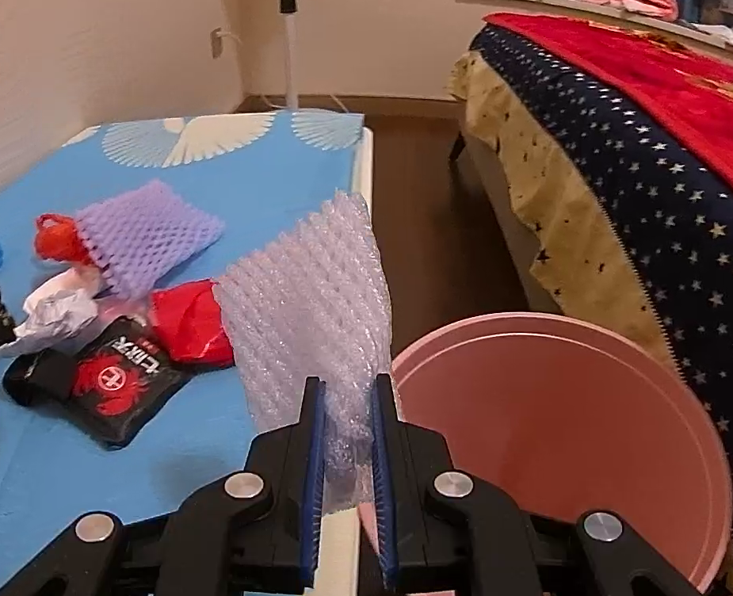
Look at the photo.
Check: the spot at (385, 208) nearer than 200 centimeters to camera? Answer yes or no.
Yes
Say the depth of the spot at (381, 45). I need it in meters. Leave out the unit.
1.475
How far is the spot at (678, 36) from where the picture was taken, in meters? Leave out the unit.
1.343
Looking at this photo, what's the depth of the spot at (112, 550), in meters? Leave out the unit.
0.060
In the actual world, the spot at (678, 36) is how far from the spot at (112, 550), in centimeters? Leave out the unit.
202.8
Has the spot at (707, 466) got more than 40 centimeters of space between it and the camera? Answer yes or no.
No
